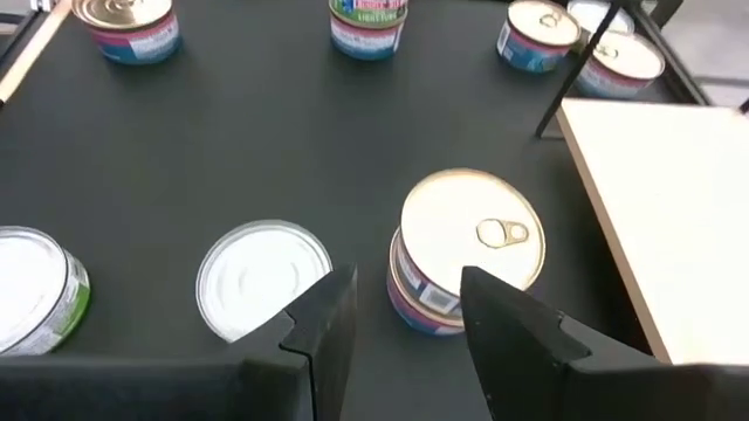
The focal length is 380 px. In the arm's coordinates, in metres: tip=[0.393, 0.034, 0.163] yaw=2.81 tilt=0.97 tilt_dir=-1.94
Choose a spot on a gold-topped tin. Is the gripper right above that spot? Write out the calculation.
Gold-topped tin: pixel (468, 246)
Where the gripper would land: (374, 386)
Error right in the picture ≈ 0.048 m
Error up in the picture ≈ 0.062 m
Picture right, in the arm's axes = (cos(yaw), sin(yaw)) = (cos(2.81), sin(2.81)) = (-0.946, 0.326)
Picture up, in the arm's axes = (-sin(yaw), cos(yaw)) = (-0.326, -0.946)
Move = error right * picture right + error up * picture up = 0.048 * (-0.946, 0.326) + 0.062 * (-0.326, -0.946) = (-0.066, -0.043) m
Goal = tip + move = (0.393, 0.034) + (-0.066, -0.043) = (0.327, -0.009) m
Length of the move = sqrt((-0.066)^2 + (-0.043)^2) = 0.079 m
Lined up (within 0.02 m)? 0.079 >= 0.02, so no
